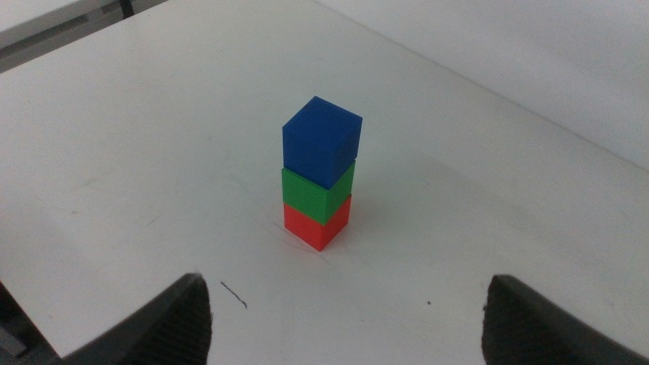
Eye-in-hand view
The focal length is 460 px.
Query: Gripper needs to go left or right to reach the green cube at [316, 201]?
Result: Left.
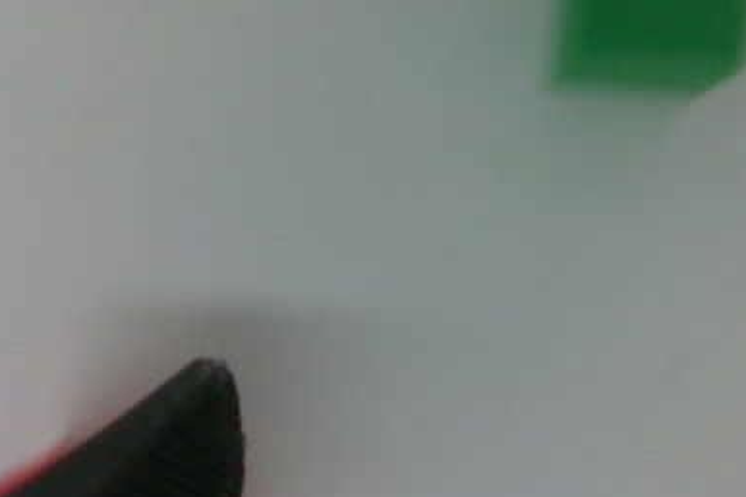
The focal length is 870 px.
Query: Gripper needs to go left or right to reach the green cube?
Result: Right.
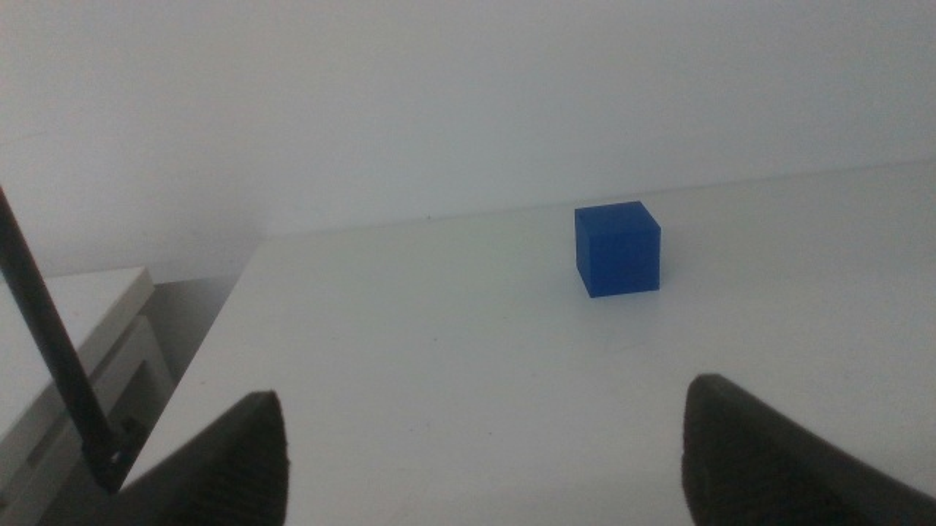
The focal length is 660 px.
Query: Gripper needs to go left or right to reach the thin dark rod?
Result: Left.
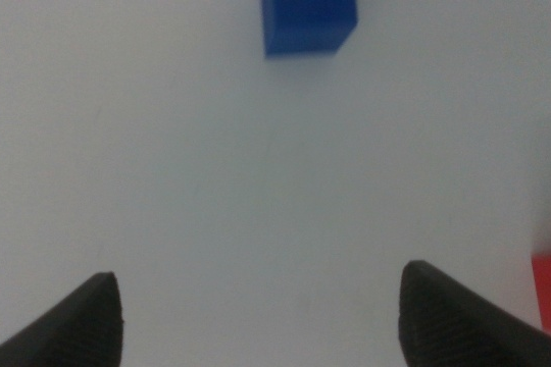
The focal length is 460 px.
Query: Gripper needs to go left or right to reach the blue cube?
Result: Right.
